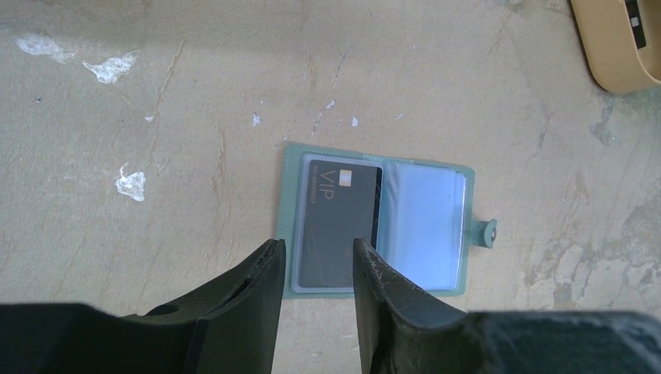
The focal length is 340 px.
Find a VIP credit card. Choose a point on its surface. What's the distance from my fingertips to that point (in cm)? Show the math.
Where the fingertips would meet: pixel (317, 247), depth ≈ 14.8 cm
VIP credit card: pixel (343, 202), depth ≈ 23.0 cm
Forward = object depth − fingertip depth = 23.0 − 14.8 = 8.2 cm
Right of the fingertips ≈ 1.3 cm
Down from the fingertips ≈ -1.7 cm
Total distance = √(forward² + right² + down²) = √(8.2² + 1.3² + (-1.7)²) = 8.5 cm
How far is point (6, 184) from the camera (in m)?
0.179
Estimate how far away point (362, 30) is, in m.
0.249
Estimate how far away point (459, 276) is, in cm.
27.1
